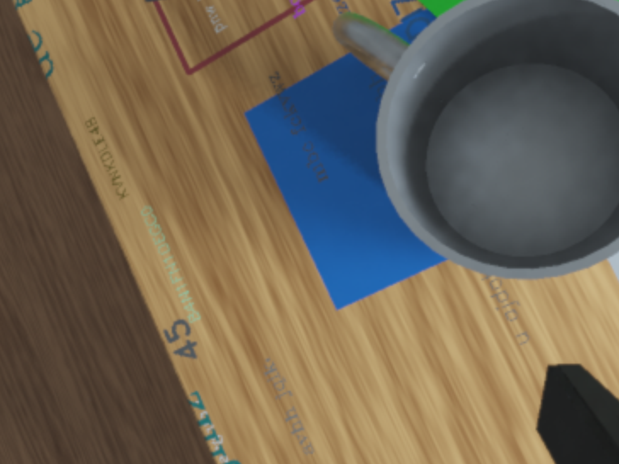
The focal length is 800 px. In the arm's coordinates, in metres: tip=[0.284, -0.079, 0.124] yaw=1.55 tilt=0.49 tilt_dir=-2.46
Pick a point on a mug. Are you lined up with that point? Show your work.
Mug: at (528, 126)
Going straight down, the gripper lands at: (411, 294)
Offset right in the image ≈ 0.046 m
Offset up in the image ≈ 0.069 m
Image right, in the arm's axes = (cos(yaw), sin(yaw)) = (cos(1.55), sin(1.55)) = (0.021, 1.000)
Image up, in the arm's axes = (-sin(yaw), cos(yaw)) = (-1.000, 0.021)
Move = offset right × image right + offset up × image up = 0.046 × (0.021, 1.000) + 0.069 × (-1.000, 0.021) = (-0.068, 0.047) m
Target = tip + move = (0.284, -0.079) + (-0.068, 0.047) = (0.216, -0.032) m
Length of the move = √((-0.068)² + 0.047²) = 0.083 m
Lined up (within 0.02 m)? 0.083 ≥ 0.02, so no
